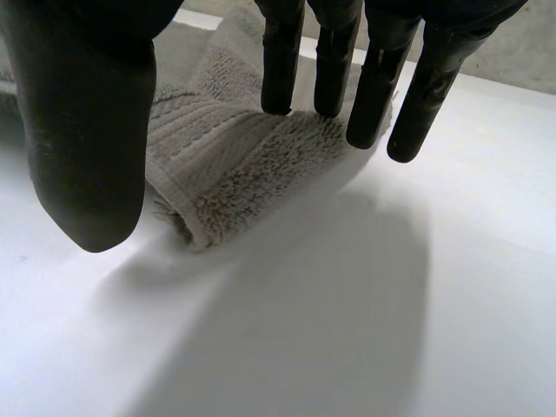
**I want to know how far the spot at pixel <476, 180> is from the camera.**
It's 31.4 cm away.

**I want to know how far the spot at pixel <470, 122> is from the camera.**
It's 39.8 cm away.

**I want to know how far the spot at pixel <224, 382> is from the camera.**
It's 17.0 cm away.

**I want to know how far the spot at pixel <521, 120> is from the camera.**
It's 42.6 cm away.

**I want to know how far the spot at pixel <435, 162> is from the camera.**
It's 32.4 cm away.

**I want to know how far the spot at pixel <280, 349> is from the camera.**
It's 18.5 cm away.

